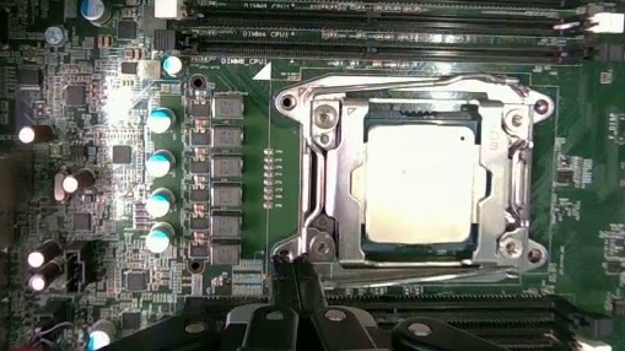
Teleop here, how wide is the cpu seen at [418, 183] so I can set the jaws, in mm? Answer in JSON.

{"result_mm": 42}

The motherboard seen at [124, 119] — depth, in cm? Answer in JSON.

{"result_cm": 17.5}

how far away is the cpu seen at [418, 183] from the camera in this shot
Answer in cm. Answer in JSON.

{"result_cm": 17.3}

